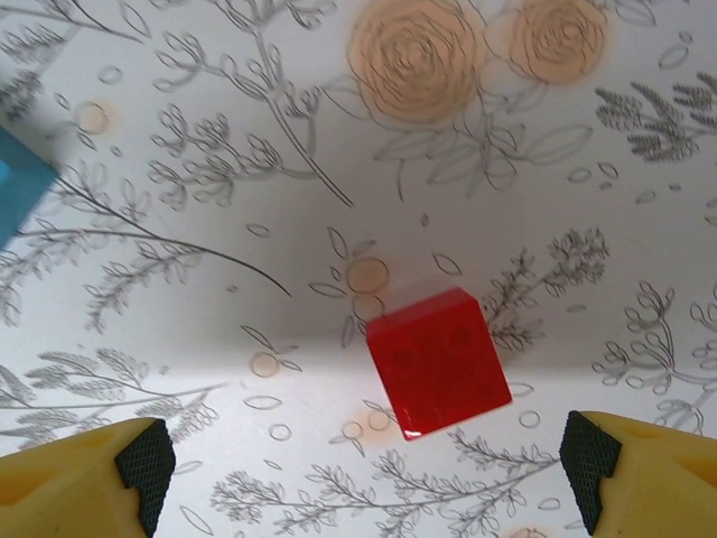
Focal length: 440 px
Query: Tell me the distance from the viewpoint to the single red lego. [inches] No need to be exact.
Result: The single red lego sits about 5 inches away.
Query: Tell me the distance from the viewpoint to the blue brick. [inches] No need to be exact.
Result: The blue brick sits about 5 inches away.
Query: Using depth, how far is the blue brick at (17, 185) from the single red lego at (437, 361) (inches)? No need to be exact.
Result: That's roughly 5 inches.
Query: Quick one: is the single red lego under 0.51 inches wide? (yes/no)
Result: No.
